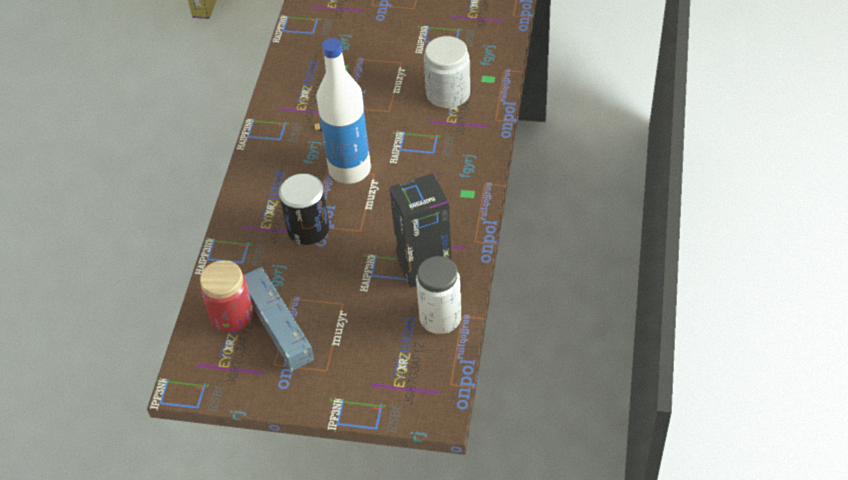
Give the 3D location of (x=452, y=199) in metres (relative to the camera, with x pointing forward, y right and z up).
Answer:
(2.205, 0.050, 0.071)

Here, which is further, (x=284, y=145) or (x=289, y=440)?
(x=289, y=440)

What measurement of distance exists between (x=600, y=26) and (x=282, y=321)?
1.726 metres

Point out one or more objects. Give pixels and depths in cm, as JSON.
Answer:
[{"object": "jar", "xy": [447, 72], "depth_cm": 226.5}]

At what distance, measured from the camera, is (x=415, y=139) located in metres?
2.297

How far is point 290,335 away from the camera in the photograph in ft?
6.551

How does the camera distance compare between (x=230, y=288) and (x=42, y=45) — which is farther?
(x=42, y=45)

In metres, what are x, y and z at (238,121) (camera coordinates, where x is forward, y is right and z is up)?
(3.265, -0.483, 0.308)

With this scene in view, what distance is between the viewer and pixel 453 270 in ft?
6.394

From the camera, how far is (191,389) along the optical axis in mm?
1991

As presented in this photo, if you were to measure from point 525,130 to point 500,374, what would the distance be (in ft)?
2.396

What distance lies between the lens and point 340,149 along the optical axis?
7.116ft

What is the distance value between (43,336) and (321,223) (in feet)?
3.460

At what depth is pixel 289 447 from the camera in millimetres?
2668

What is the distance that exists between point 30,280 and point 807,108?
1.971 metres

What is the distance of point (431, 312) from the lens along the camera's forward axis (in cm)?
198.2

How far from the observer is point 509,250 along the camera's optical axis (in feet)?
9.720

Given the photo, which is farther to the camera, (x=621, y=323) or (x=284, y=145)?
(x=621, y=323)
